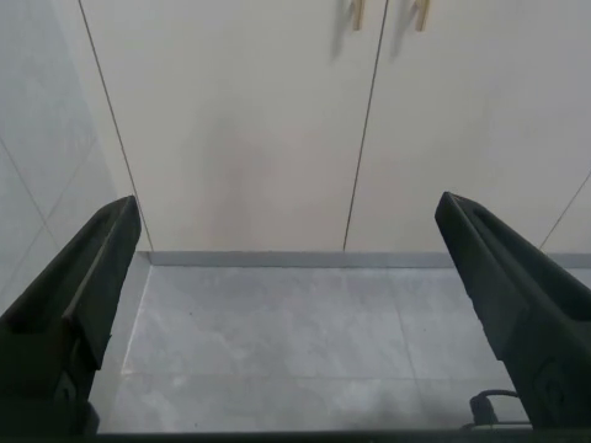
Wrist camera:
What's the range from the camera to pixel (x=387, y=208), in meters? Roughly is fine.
0.79 meters
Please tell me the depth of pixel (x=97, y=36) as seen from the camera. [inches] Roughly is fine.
21 inches
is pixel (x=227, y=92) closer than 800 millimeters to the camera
yes
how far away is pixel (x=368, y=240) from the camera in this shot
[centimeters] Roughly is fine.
85 centimeters
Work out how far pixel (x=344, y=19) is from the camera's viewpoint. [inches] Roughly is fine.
22 inches
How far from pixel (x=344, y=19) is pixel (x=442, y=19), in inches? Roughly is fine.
5 inches
